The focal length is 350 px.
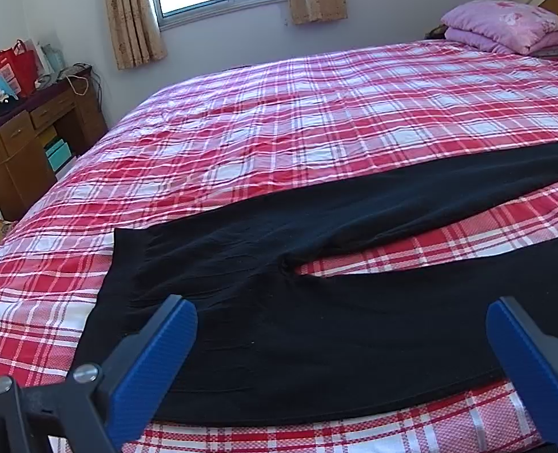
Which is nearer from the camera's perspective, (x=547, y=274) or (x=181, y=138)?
(x=547, y=274)

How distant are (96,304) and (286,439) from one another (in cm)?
27.8

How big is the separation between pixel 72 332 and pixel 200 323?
0.177 meters

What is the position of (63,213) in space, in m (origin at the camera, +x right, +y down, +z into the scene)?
(-0.434, -0.015, 0.602)

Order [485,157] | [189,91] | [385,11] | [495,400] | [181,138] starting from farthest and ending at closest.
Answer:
[385,11] > [189,91] > [181,138] > [485,157] > [495,400]

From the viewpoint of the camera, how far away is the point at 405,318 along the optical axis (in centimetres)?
30.2

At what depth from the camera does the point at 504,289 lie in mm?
286

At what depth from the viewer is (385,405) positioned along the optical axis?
25.2cm

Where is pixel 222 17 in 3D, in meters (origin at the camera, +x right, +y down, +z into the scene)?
(-0.449, -1.419, 2.093)

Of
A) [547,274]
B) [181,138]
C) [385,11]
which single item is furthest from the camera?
[385,11]

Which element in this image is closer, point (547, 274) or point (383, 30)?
point (547, 274)

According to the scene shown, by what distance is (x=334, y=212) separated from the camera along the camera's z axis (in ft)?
1.504

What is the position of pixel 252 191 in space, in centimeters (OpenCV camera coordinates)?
(-4.1, -5.5, 54.7)

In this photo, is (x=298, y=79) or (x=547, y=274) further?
(x=298, y=79)

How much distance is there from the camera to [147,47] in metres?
2.125

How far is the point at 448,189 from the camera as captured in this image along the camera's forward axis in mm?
428

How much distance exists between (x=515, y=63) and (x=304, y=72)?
0.767m

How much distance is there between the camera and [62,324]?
37.1cm

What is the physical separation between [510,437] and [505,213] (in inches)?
10.86

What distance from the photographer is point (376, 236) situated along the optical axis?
1.284ft

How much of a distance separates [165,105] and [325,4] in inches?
54.98

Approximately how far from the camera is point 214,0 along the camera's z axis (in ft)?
6.823

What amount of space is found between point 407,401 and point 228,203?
1.252ft
